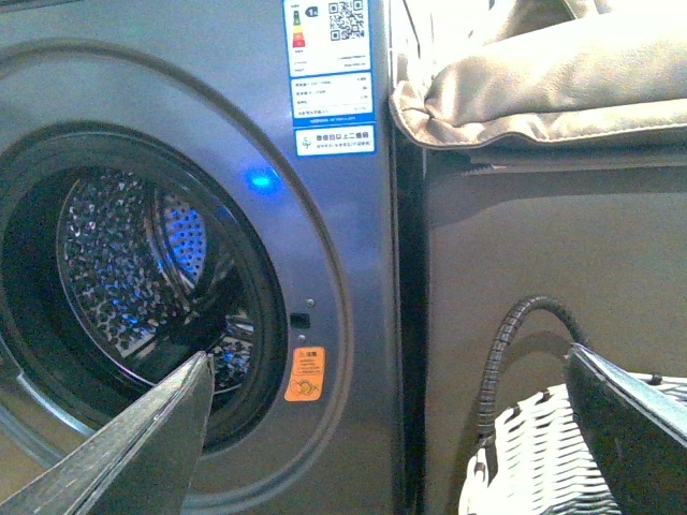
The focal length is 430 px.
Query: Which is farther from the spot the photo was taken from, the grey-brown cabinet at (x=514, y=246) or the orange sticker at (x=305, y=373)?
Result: The orange sticker
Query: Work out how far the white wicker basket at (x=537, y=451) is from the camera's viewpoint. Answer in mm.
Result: Approximately 326 millimetres
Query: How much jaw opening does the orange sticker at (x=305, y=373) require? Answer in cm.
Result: Approximately 3.2 centimetres
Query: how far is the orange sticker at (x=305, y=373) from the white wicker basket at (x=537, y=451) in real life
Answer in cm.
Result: Approximately 20.5 centimetres
